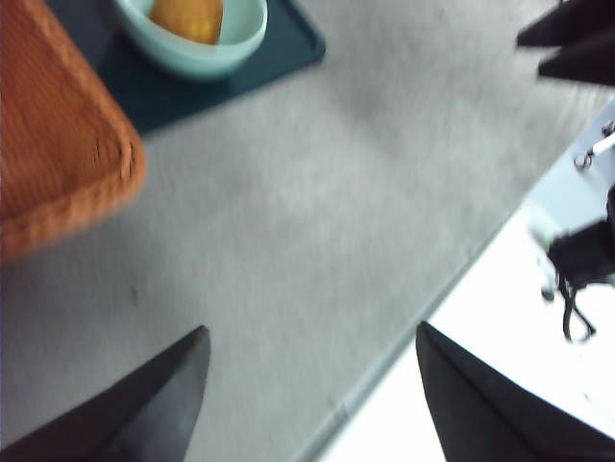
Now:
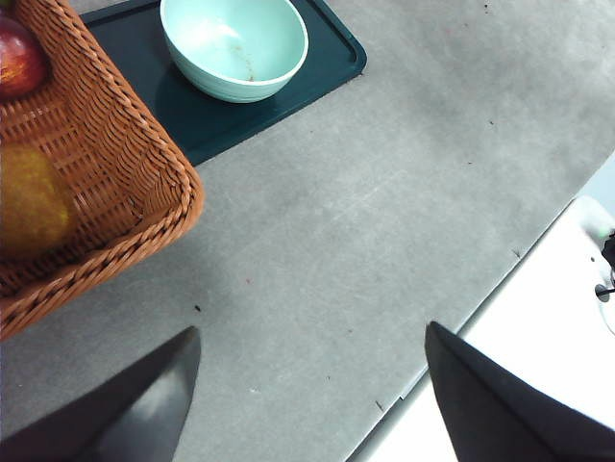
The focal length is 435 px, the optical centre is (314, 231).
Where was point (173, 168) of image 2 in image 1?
[111, 126]
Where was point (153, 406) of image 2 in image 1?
on the gripper
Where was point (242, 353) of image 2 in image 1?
hidden
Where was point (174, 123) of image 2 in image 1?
[116, 90]
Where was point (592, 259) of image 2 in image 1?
[538, 260]
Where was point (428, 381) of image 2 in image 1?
[385, 378]
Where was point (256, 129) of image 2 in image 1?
[208, 105]
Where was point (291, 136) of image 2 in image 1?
[246, 116]
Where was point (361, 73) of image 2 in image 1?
[321, 61]
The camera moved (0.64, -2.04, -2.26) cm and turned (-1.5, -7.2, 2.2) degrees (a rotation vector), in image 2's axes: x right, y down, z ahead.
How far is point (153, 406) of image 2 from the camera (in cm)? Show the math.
In image 1: it moves with the camera, so can't triangulate
Depth by eye ≈ 9.3 cm
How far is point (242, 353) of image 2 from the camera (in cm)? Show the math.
In image 1: hidden, so can't triangulate
Depth by eye ≈ 32.1 cm
